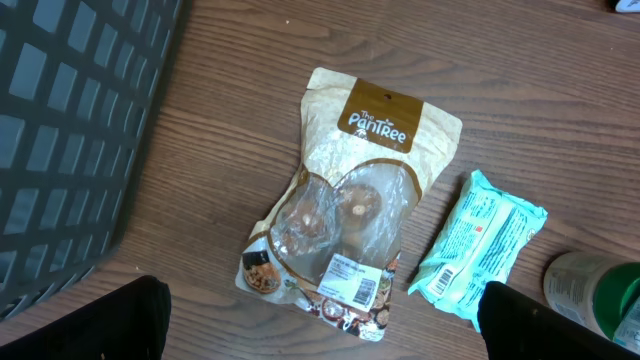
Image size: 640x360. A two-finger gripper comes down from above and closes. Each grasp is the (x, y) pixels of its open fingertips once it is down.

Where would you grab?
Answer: [[416, 245], [499, 282]]

